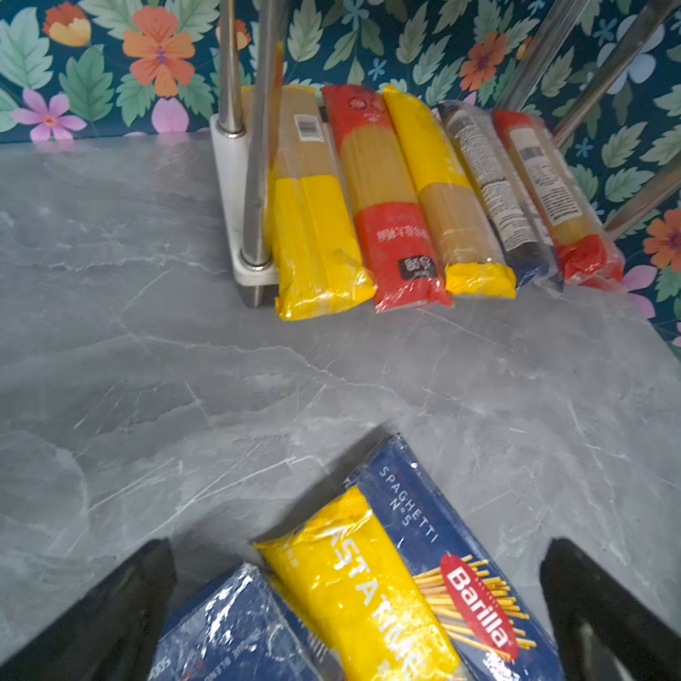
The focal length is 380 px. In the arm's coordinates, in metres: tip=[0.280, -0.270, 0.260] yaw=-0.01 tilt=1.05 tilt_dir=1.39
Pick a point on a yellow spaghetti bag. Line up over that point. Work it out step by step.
Yellow spaghetti bag: pixel (339, 566)
Spot straight below the gripper: (274, 581)
Error right in the image ≈ 0.044 m
Error up in the image ≈ 0.009 m
Image right, in the arm's axes = (cos(yaw), sin(yaw)) = (cos(-0.01), sin(-0.01)) = (1.000, -0.010)
Image up, in the arm's axes = (-sin(yaw), cos(yaw)) = (0.010, 1.000)
Move = error right · image right + error up · image up = 0.044 · (1.000, -0.010) + 0.009 · (0.010, 1.000) = (0.044, 0.009) m
Goal = tip + move = (0.280, -0.270) + (0.044, 0.009) = (0.324, -0.261) m
Distance to move = √(0.044² + 0.009²) = 0.045 m
Already lined up (within 0.02 m)? 0.045 ≥ 0.02, so no
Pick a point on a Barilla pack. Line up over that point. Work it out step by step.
Barilla pack: pixel (505, 646)
Spot straight below the gripper: (274, 581)
Error right in the image ≈ 0.179 m
Error up in the image ≈ -0.040 m
Image right, in the arm's axes = (cos(yaw), sin(yaw)) = (cos(-0.01), sin(-0.01)) = (1.000, -0.010)
Image up, in the arm's axes = (-sin(yaw), cos(yaw)) = (0.010, 1.000)
Move = error right · image right + error up · image up = 0.179 · (1.000, -0.010) + (-0.040) · (0.010, 1.000) = (0.179, -0.042) m
Goal = tip + move = (0.280, -0.270) + (0.179, -0.042) = (0.459, -0.312) m
Distance to move = √(0.179² + (-0.042)²) = 0.184 m
Already lined up (within 0.02 m)? 0.184 ≥ 0.02, so no
